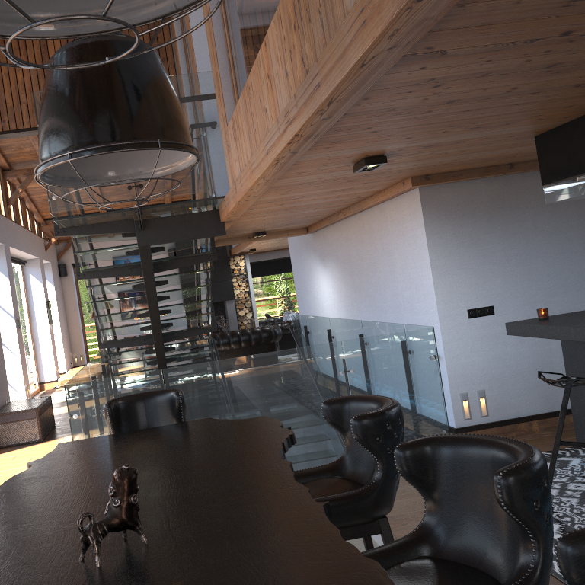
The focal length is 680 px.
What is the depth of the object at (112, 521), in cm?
202.5
